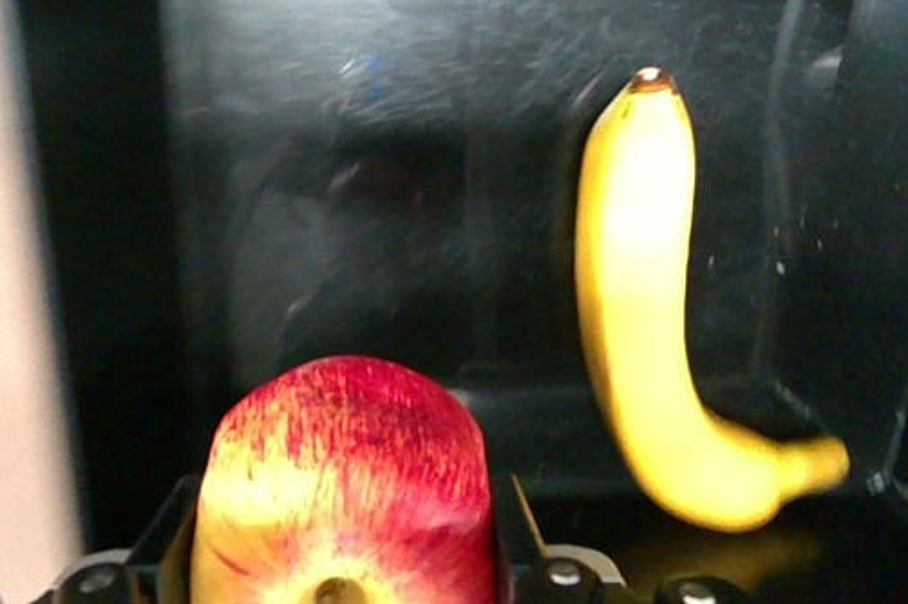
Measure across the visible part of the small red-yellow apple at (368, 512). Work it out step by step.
Real size ≈ 5.7 cm
Opposite edges: (198, 512), (492, 512)
Size in the image = 492 - 198 = 294 px
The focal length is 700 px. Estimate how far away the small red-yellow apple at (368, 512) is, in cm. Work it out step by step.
Depth = focal length × real size / size in the image = 700 × 5.7 / 294 = 13.6 cm
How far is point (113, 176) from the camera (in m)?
0.21
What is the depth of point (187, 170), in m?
0.26
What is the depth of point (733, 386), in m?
0.29
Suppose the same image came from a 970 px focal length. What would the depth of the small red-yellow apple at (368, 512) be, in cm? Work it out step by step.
Depth = focal length × real size / size in the image = 970 × 5.7 / 294 = 18.8 cm
